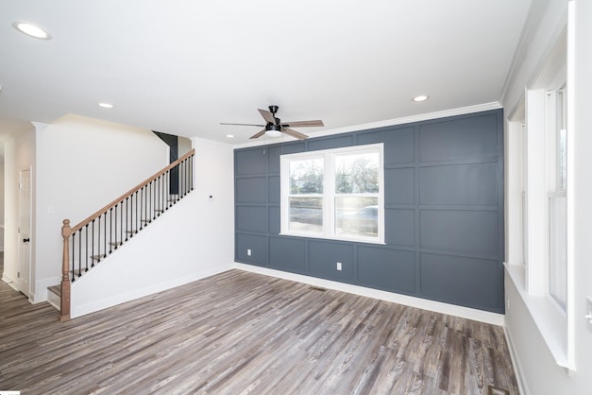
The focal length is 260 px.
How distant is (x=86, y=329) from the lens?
321 cm

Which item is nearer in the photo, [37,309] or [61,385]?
[61,385]

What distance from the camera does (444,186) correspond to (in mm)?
3623

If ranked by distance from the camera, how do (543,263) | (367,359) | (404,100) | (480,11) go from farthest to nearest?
(404,100) > (367,359) > (543,263) > (480,11)

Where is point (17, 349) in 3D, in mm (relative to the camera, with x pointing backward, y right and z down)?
(-2767, -2929, 1593)

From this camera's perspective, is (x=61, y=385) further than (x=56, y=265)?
No

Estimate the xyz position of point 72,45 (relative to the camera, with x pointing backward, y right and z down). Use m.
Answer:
(-2.00, -1.70, -1.15)

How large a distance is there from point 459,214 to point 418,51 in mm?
2297

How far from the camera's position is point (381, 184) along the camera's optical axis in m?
4.14

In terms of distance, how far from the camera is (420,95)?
3.06 metres

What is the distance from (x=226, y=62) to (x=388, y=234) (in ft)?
10.5

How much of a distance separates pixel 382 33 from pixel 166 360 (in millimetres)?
3417

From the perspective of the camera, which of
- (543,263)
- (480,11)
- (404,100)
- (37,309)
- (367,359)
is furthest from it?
(37,309)

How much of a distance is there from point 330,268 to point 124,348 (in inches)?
121

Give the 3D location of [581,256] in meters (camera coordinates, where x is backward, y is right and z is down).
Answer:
(-1.14, 1.23, 0.25)

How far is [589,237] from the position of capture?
1065 millimetres

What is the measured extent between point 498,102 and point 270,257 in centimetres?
439

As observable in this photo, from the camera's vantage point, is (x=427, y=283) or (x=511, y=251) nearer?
(x=511, y=251)

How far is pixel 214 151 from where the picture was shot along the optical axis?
5514mm

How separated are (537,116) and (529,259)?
110 cm

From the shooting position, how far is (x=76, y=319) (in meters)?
3.47

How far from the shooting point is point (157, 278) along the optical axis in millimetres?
4517

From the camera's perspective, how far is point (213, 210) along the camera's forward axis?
216 inches
